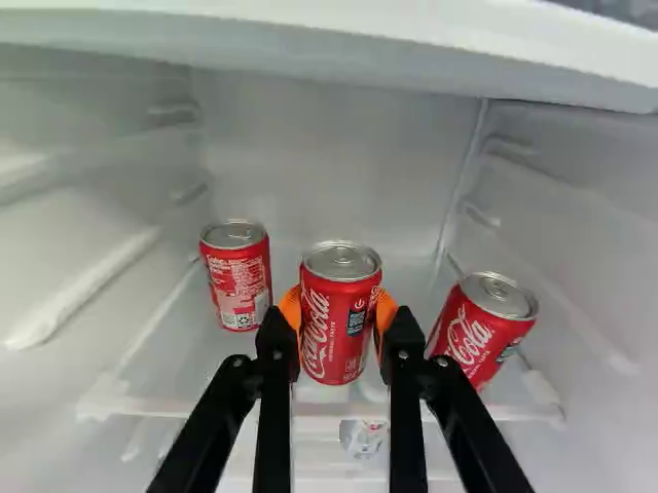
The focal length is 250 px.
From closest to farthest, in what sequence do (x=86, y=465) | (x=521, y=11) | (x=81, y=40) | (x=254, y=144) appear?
(x=521, y=11), (x=81, y=40), (x=86, y=465), (x=254, y=144)

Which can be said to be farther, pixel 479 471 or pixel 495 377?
pixel 495 377

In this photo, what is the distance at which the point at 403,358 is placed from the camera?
0.124 m

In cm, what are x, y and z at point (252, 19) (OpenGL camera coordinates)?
(-2.7, 7.4, -7.4)

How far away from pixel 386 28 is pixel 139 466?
1.334 feet

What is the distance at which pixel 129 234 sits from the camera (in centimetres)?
21.8

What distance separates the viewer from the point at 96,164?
0.590ft

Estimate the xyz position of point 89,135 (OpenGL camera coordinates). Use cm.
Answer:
(-18.1, 8.8, -17.2)

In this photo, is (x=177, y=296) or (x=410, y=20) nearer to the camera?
(x=410, y=20)

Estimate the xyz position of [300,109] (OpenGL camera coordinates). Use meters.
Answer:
(-0.050, 0.192, -0.318)

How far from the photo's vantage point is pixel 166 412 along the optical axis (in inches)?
7.33

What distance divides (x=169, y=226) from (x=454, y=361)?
30.2cm

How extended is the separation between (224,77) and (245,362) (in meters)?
0.337

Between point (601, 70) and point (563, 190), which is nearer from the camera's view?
point (601, 70)

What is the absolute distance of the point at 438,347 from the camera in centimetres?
20.5

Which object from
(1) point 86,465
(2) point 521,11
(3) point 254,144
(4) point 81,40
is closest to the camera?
(2) point 521,11

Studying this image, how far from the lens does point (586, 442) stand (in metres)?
0.188

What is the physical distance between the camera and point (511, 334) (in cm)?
16.4

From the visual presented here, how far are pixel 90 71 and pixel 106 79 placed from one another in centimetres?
1.4

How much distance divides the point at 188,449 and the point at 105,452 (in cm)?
21.7

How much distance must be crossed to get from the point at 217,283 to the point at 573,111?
354mm

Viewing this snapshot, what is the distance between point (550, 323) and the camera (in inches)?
9.01

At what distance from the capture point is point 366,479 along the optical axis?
0.302 metres
